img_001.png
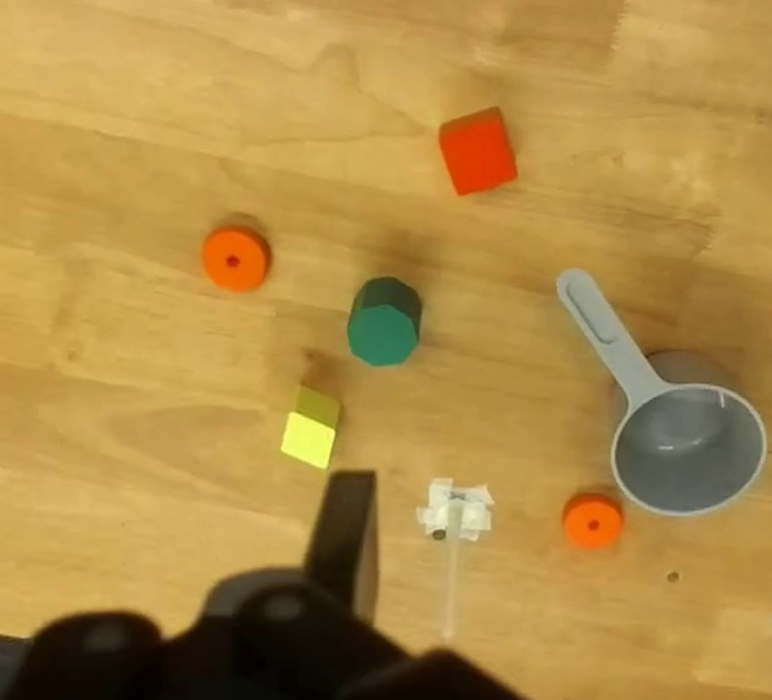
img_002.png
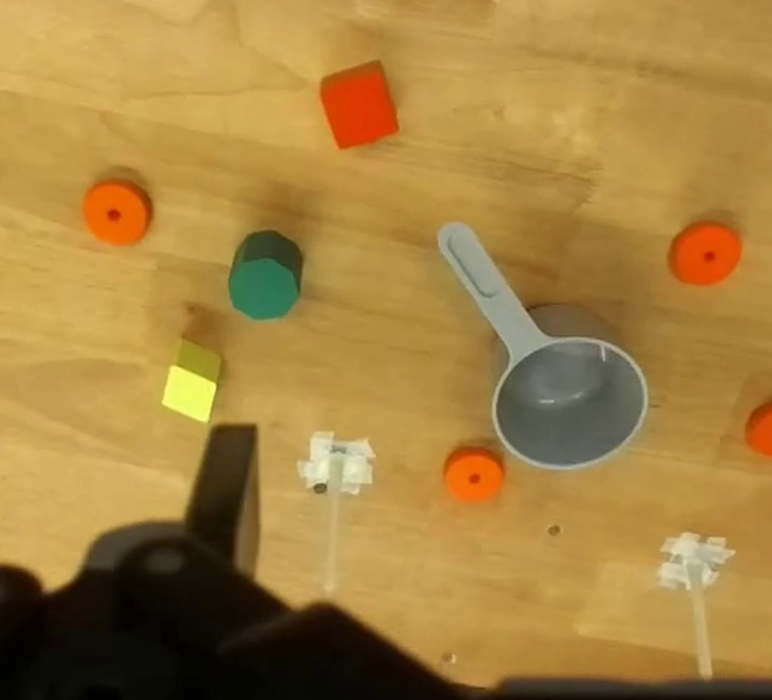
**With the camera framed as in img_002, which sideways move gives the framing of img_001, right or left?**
left

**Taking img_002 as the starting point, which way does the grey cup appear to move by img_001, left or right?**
right

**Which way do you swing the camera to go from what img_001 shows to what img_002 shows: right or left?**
right

